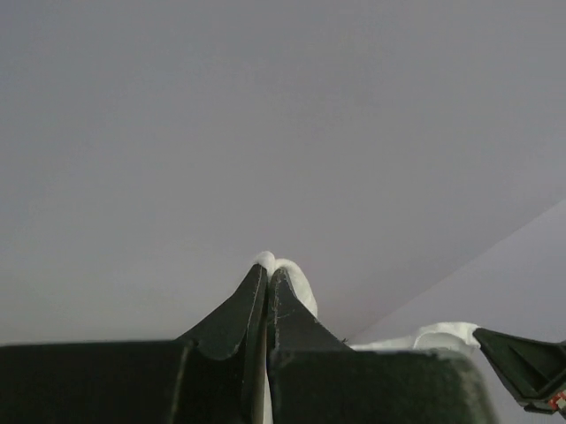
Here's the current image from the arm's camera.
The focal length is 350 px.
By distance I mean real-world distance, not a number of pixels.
distance pixel x=463, y=261 to pixel x=356, y=368: 87.4 cm
pixel x=463, y=261 distance from viewpoint: 80.1 cm
pixel x=376, y=107 camera range: 34.5 cm
pixel x=295, y=252 depth (from camera): 51.4 cm
